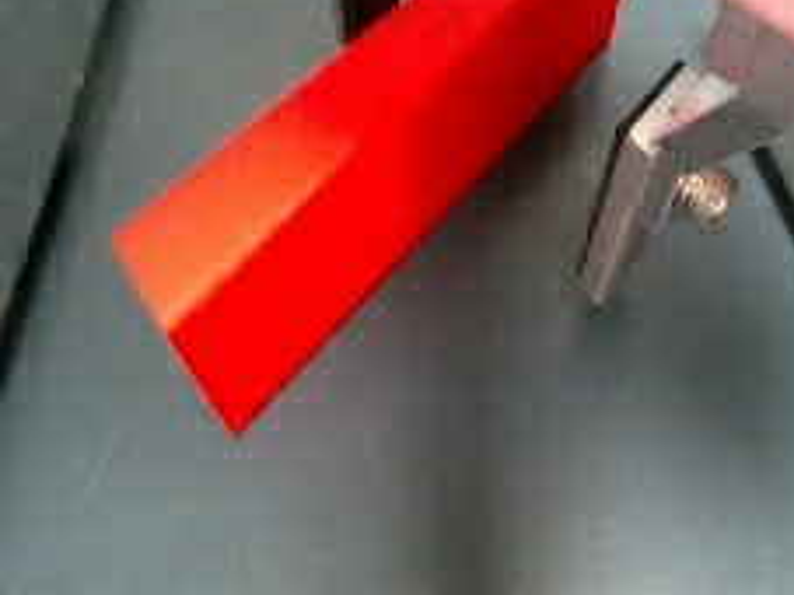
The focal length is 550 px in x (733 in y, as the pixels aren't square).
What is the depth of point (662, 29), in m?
0.188
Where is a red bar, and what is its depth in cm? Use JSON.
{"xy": [267, 250], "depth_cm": 10.8}
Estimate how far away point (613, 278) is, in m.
0.140
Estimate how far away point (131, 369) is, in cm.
13.5
